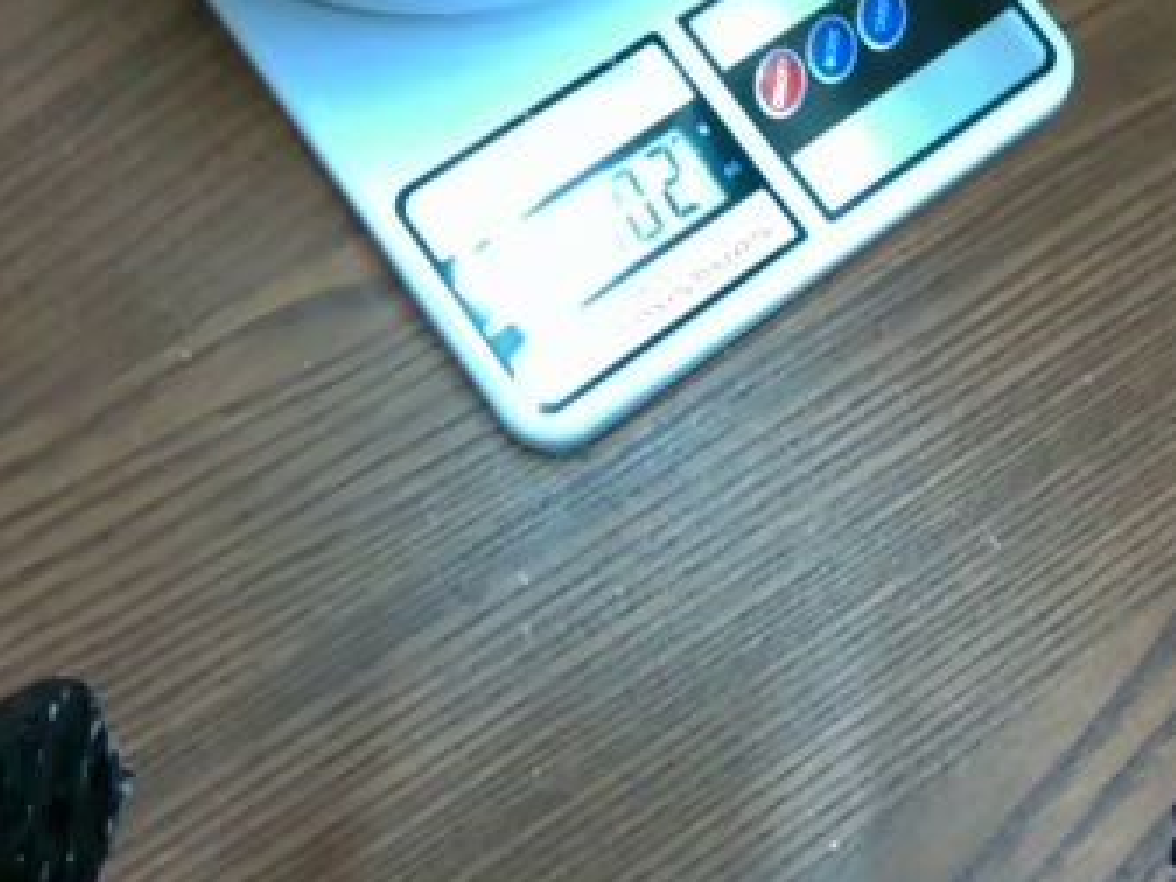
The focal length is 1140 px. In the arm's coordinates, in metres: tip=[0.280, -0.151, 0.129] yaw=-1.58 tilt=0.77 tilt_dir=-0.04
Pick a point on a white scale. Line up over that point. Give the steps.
White scale: pixel (635, 96)
Going straight down, the gripper lands at: (649, 730)
Gap right in the image ≈ -0.005 m
Gap up in the image ≈ 0.129 m
Image right, in the arm's axes = (cos(yaw), sin(yaw)) = (cos(-1.58), sin(-1.58)) = (-0.009, -1.000)
Image up, in the arm's axes = (-sin(yaw), cos(yaw)) = (1.000, -0.009)
Move = gap right × image right + gap up × image up = -0.005 × (-0.009, -1.000) + 0.129 × (1.000, -0.009) = (0.129, 0.004) m
New position = tip + move = (0.280, -0.151) + (0.129, 0.004) = (0.409, -0.147) m
Distance to move = √(0.129² + 0.004²) = 0.129 m
Already lined up (within 0.02 m)? 0.129 ≥ 0.02, so no
